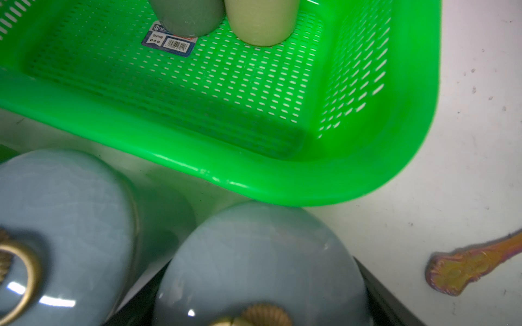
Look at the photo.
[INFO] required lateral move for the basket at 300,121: Right
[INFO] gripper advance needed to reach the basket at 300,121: 11.4 cm
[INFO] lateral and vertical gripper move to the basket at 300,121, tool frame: 3.6 cm to the right and 4.1 cm up
